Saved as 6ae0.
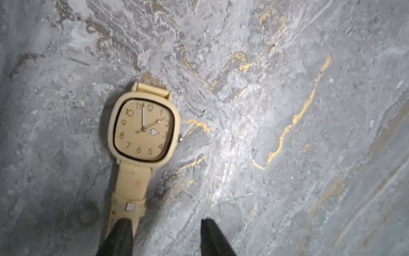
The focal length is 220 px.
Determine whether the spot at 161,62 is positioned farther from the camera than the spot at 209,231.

yes

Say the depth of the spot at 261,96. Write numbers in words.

one hundred twenty-nine millimetres

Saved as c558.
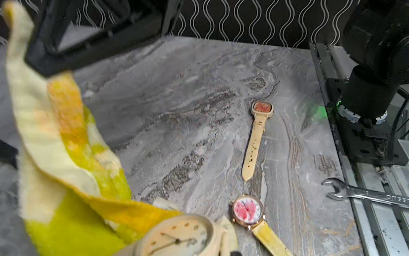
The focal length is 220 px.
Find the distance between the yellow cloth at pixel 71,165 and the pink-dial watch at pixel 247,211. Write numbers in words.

one hundred fifty-two millimetres

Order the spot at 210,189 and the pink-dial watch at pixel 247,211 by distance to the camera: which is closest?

the pink-dial watch at pixel 247,211

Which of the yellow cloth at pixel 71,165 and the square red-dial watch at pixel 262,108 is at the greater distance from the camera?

the square red-dial watch

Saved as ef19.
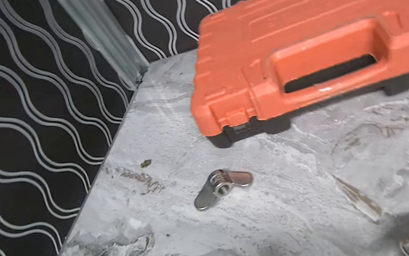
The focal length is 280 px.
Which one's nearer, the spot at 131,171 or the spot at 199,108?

the spot at 199,108

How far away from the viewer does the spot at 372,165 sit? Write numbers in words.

two hundred three millimetres

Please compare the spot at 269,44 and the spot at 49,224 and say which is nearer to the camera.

the spot at 269,44

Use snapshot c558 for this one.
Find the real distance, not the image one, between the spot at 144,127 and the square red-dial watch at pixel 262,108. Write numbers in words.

one hundred eighty-two millimetres

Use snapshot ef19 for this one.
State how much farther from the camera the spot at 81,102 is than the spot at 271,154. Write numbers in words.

two hundred fourteen millimetres

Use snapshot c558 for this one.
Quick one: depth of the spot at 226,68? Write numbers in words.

four hundred eighty-one millimetres

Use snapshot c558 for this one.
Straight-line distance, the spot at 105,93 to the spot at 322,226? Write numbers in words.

three hundred eighty-three millimetres

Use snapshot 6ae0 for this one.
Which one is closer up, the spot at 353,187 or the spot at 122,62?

the spot at 122,62

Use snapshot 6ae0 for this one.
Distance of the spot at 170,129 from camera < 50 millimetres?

no

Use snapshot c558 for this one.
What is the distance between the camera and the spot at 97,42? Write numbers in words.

one hundred fifty millimetres

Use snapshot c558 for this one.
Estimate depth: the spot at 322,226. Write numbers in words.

two hundred six millimetres

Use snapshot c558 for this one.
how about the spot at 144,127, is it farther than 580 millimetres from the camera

no

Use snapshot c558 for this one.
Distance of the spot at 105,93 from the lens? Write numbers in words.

four hundred eleven millimetres

